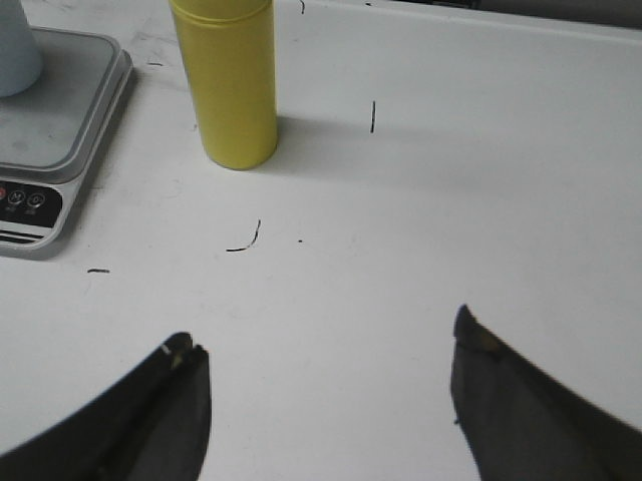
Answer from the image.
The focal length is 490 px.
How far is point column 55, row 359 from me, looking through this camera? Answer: The camera is 33.0 cm from point column 55, row 359.
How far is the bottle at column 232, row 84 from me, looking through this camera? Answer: The camera is 33.2 cm from the bottle at column 232, row 84.
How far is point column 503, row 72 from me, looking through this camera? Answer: The camera is 49.1 cm from point column 503, row 72.
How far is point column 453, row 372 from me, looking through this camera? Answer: The camera is 11.3 cm from point column 453, row 372.
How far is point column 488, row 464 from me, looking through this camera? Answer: The camera is 9.5 cm from point column 488, row 464.
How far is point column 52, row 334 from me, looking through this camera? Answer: The camera is 33.8 cm from point column 52, row 334.
